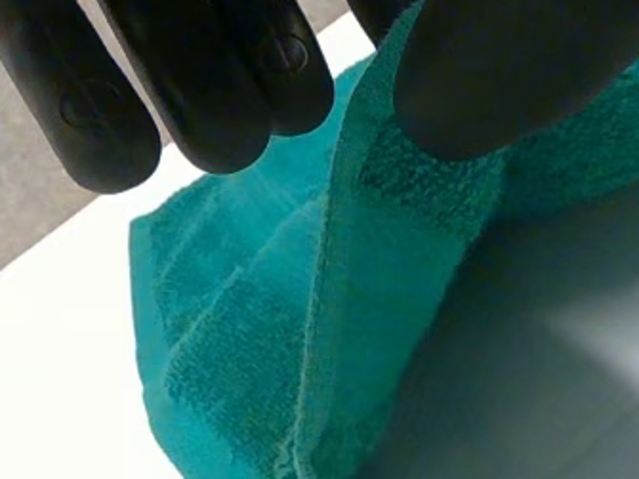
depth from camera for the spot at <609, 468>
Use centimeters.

16.7

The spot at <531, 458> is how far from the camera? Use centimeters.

17.9

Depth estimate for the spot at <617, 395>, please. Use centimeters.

17.8

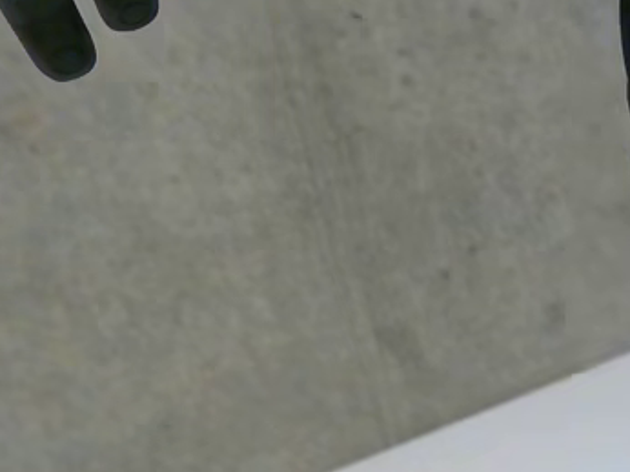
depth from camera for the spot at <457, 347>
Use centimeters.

74.0

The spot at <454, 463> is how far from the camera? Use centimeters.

65.6

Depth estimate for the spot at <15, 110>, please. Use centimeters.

62.7

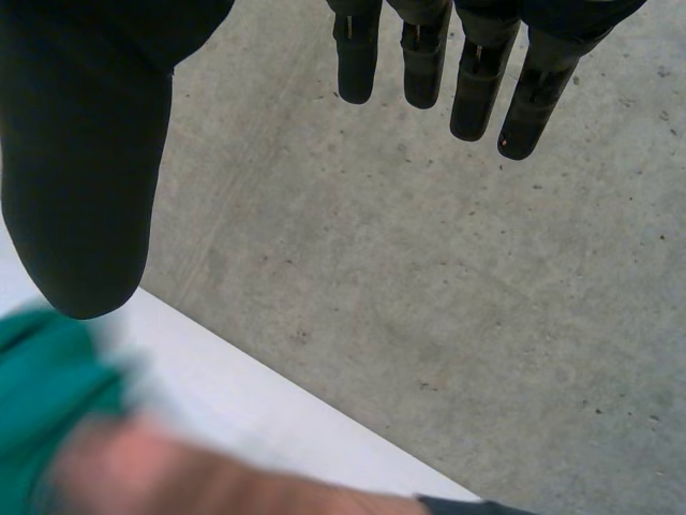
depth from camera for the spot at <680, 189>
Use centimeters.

56.3

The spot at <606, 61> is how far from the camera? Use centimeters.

56.6

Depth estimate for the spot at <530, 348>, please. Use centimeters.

61.6

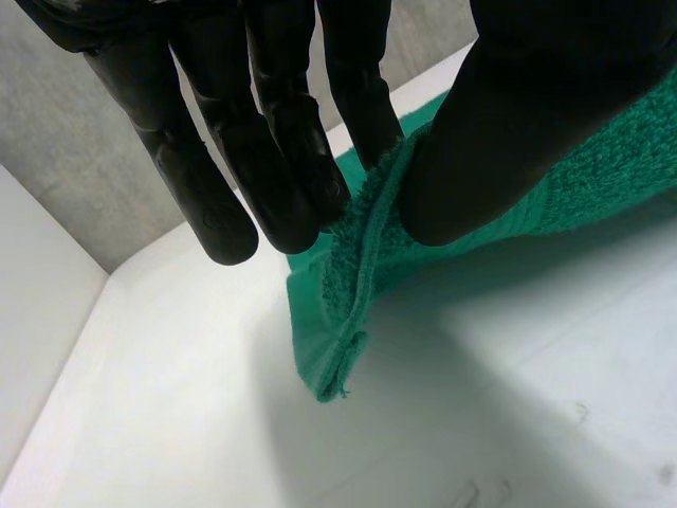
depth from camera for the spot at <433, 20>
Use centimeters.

63.2

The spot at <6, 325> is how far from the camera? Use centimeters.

38.4

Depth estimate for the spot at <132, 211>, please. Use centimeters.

60.8

